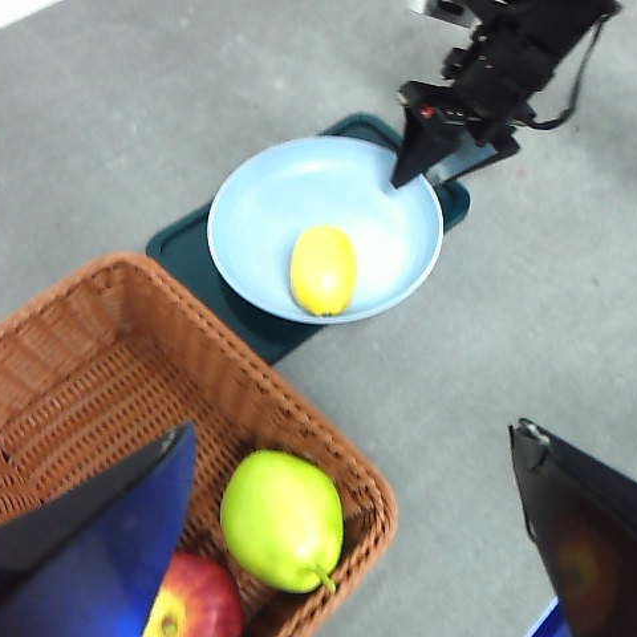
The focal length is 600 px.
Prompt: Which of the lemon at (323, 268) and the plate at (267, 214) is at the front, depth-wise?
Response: the lemon

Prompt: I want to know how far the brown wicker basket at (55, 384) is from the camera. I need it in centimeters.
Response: 46.3 cm, roughly.

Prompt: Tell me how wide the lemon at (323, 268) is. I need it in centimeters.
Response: Maybe 5.4 cm.

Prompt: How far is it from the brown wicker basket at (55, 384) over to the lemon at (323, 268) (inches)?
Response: I'd say 8.8 in.

